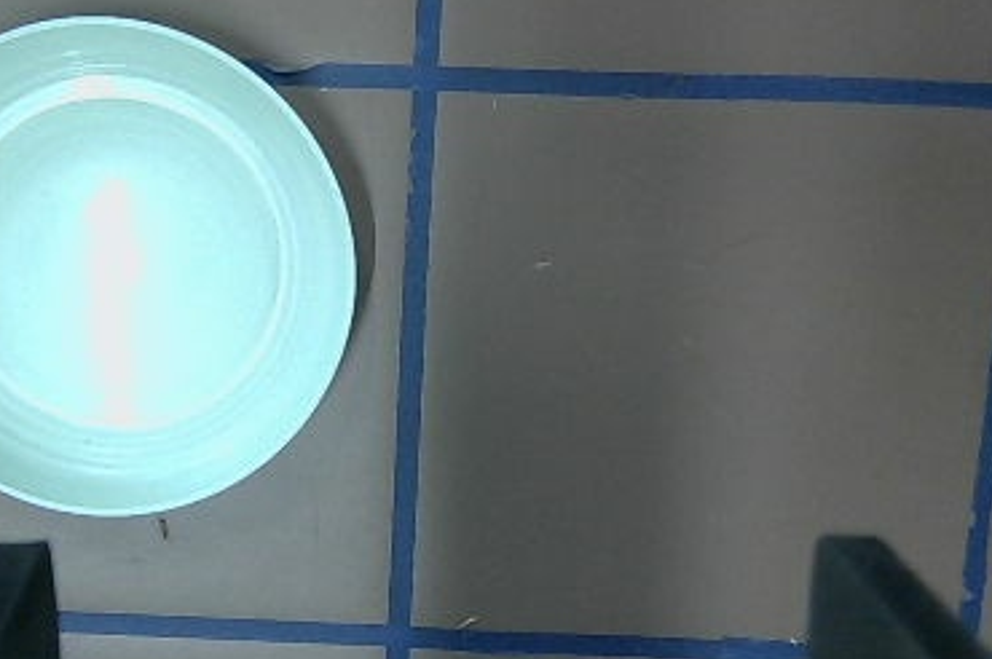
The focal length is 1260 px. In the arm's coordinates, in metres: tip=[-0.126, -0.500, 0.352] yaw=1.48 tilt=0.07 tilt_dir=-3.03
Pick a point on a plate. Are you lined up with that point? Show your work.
Plate: pixel (100, 263)
Going straight down, the gripper lands at: (402, 236)
Error right in the image ≈ -0.123 m
Error up in the image ≈ -0.010 m
Image right, in the arm's axes = (cos(yaw), sin(yaw)) = (cos(1.48), sin(1.48)) = (0.091, 0.996)
Image up, in the arm's axes = (-sin(yaw), cos(yaw)) = (-0.996, 0.091)
Move = error right × image right + error up × image up = -0.123 × (0.091, 0.996) + (-0.010) × (-0.996, 0.091) = (-0.001, -0.123) m
Goal = tip + move = (-0.126, -0.500) + (-0.001, -0.123) = (-0.127, -0.623) m
Distance to move = √((-0.001)² + (-0.123)²) = 0.123 m
Lined up (within 0.02 m)? 0.123 ≥ 0.02, so no
